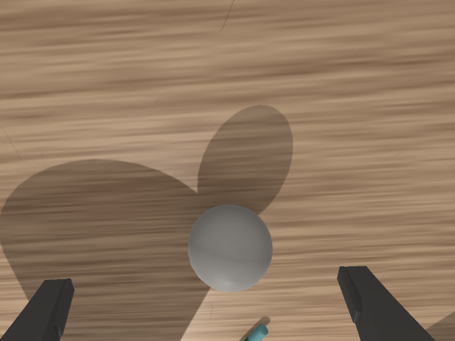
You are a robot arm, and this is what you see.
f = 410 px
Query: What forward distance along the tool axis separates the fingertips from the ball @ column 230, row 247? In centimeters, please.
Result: Around 3 cm to go.
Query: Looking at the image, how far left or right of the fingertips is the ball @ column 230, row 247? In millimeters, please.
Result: My estimate is 12 mm to the right.
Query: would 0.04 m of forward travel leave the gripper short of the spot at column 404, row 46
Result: Yes
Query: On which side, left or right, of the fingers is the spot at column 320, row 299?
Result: For the spot at column 320, row 299, it's right.
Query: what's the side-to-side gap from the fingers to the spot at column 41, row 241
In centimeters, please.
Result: Looks like 9 cm to the left.
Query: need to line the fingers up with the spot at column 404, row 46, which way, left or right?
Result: Going by the photo, right.
